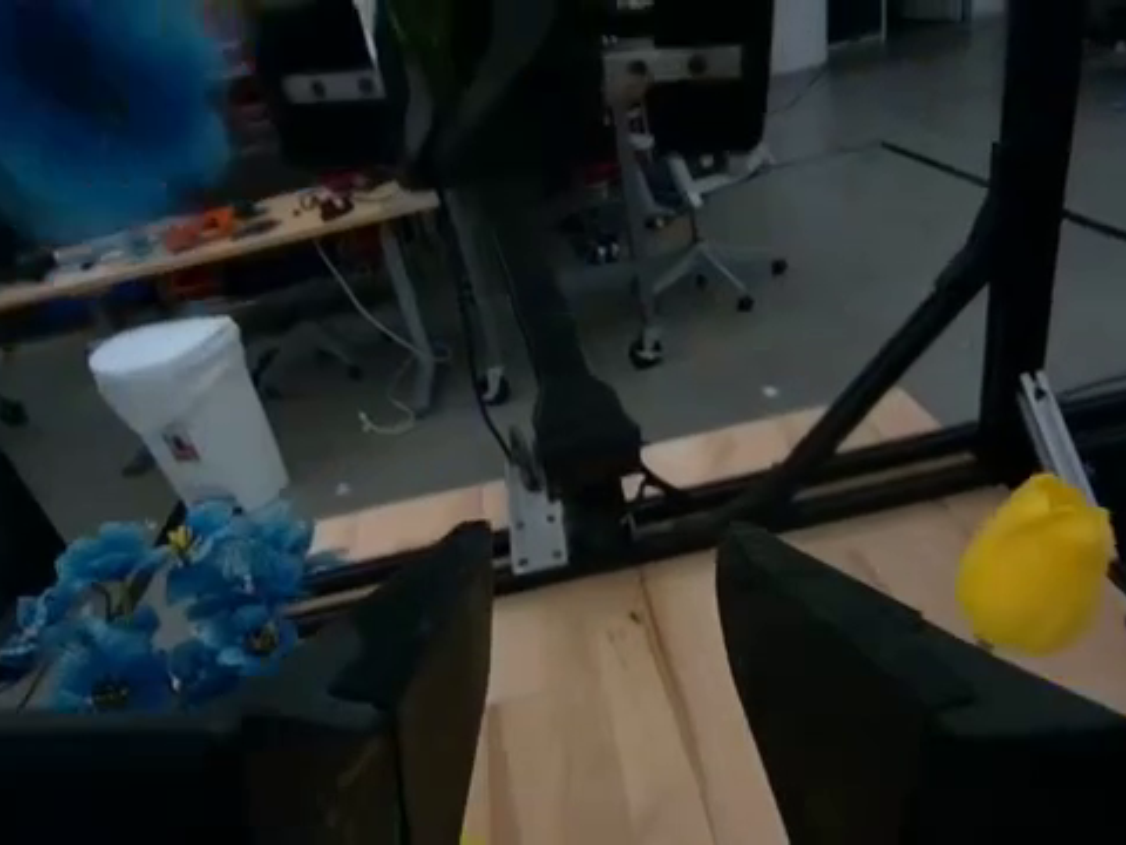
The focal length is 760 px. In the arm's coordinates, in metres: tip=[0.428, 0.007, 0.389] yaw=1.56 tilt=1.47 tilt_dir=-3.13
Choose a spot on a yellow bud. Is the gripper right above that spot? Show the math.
Yellow bud: pixel (1033, 564)
Spot straight below the gripper: below the image
Gap right in the image ≈ 0.100 m
Gap up in the image ≈ 0.068 m
Image right, in the arm's axes = (cos(yaw), sin(yaw)) = (cos(1.56), sin(1.56)) = (0.011, 1.000)
Image up, in the arm's axes = (-sin(yaw), cos(yaw)) = (-1.000, 0.011)
Move = gap right * image right + gap up * image up = 0.100 * (0.011, 1.000) + 0.068 * (-1.000, 0.011) = (-0.067, 0.101) m
New position = tip + move = (0.428, 0.007) + (-0.067, 0.101) = (0.361, 0.108) m
Distance to move = sqrt((-0.067)^2 + 0.101^2) = 0.121 m
Lined up (within 0.02 m)? 0.121 >= 0.02, so no
